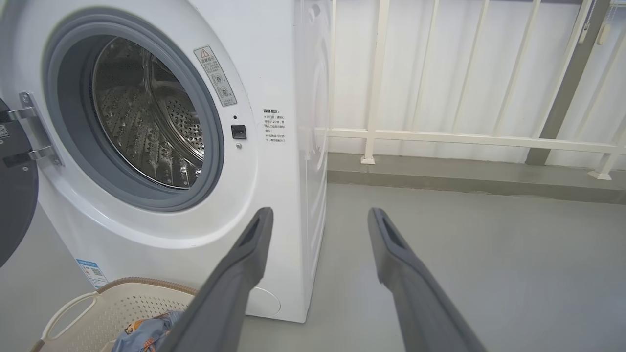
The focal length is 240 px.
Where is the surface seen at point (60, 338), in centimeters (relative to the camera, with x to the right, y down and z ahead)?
(-45.1, 29.8, 39.9)

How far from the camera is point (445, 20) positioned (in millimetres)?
947

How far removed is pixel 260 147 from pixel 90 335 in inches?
20.44

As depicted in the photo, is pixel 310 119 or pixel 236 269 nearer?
pixel 236 269

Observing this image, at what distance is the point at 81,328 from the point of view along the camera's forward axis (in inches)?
17.15

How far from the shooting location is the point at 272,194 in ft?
1.236

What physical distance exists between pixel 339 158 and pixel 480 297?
32.21 inches

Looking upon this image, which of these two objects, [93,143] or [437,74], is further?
[437,74]

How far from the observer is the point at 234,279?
0.065 m

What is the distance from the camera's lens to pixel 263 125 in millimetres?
329

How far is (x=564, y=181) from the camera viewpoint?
39.95 inches

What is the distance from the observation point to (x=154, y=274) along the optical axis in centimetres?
52.4

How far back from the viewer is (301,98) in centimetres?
33.5

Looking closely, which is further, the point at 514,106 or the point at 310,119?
the point at 514,106

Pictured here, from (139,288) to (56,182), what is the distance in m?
0.269

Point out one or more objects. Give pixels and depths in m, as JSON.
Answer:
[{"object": "white barred railing", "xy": [439, 139], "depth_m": 1.099}]

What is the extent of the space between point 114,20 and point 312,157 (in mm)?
348

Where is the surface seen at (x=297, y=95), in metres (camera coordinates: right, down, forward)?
(-0.018, -0.100, 0.310)
